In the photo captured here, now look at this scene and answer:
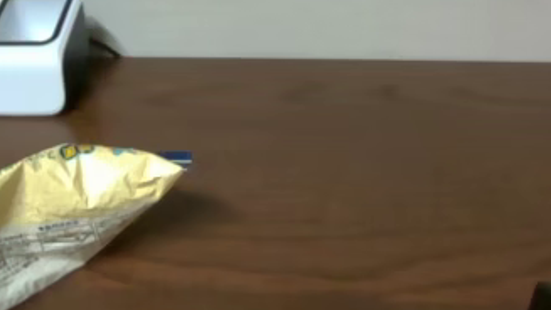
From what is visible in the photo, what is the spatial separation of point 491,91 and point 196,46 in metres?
0.310

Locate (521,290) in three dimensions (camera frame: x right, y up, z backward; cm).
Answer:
(14.0, -7.8, -32.5)

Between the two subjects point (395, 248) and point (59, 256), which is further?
point (395, 248)

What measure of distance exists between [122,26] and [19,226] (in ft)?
1.209

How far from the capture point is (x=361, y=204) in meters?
0.391

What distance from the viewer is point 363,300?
1.042ft

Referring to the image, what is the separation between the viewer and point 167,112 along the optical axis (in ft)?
1.646

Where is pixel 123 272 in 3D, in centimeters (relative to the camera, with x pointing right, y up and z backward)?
(-9.3, -7.2, -33.2)

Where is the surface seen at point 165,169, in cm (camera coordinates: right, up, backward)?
(-6.1, -0.8, -30.1)

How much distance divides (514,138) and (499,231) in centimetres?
12.9

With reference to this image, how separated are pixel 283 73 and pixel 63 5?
23.0cm

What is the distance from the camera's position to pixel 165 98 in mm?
525

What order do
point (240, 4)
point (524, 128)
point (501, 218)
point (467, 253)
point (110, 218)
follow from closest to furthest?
point (110, 218)
point (467, 253)
point (501, 218)
point (524, 128)
point (240, 4)

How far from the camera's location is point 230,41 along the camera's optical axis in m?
0.604

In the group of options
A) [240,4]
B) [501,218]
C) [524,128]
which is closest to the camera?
[501,218]

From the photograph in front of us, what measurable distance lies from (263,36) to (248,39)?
1.7cm

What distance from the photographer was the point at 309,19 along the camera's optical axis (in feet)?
1.930

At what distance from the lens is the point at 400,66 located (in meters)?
0.590

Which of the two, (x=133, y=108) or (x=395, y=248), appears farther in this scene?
(x=133, y=108)

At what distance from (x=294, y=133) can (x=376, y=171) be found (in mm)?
82

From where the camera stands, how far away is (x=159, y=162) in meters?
0.301

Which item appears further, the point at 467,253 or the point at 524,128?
the point at 524,128

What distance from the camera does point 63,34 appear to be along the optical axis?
48.1 centimetres
